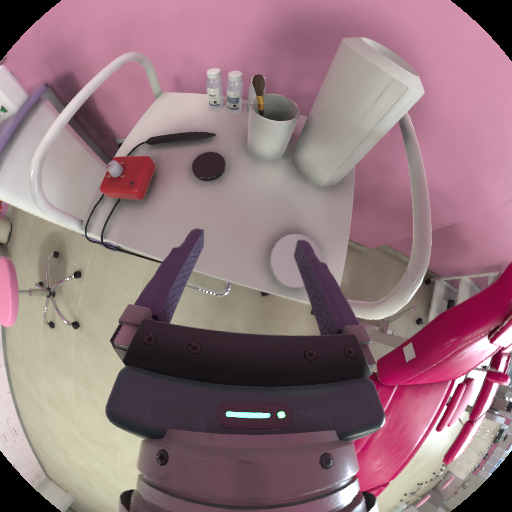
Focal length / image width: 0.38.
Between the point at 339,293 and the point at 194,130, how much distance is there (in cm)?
36.7

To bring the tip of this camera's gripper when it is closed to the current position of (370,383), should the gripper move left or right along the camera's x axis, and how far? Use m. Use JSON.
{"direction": "right", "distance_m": 0.041}

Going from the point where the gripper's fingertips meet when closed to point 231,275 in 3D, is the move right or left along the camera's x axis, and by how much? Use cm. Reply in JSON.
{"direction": "left", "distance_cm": 3.0}

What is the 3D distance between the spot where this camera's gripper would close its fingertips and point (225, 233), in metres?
0.12

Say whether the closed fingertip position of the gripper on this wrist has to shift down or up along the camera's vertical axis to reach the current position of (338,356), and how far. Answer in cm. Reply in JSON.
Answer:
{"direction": "down", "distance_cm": 4.5}

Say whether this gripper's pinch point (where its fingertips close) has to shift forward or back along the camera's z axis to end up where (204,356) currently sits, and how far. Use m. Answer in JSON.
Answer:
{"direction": "back", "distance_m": 0.117}

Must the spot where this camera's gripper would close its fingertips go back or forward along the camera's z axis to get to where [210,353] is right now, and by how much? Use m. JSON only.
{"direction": "back", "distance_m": 0.115}

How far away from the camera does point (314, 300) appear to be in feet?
0.37

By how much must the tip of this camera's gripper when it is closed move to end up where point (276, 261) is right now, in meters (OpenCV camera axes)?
(0.033, 0.019, 0.099)

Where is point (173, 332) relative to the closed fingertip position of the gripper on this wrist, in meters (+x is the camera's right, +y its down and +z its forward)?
(-0.022, 0.037, -0.111)

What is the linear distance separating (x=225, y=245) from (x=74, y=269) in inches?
53.83

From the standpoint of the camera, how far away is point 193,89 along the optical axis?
14.96 inches

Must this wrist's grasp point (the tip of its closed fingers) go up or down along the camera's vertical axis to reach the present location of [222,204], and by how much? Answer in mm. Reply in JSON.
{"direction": "up", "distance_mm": 67}

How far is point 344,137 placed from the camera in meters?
0.19

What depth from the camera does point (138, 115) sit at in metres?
0.51

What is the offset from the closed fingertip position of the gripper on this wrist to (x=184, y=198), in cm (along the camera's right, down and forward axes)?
(-10.7, -7.9, 11.4)

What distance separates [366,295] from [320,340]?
1.25 meters

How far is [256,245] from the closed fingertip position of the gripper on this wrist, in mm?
114

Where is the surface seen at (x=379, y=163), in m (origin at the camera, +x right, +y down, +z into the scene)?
(0.361, -0.270, 0.441)

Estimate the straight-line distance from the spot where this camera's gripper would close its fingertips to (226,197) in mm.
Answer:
149
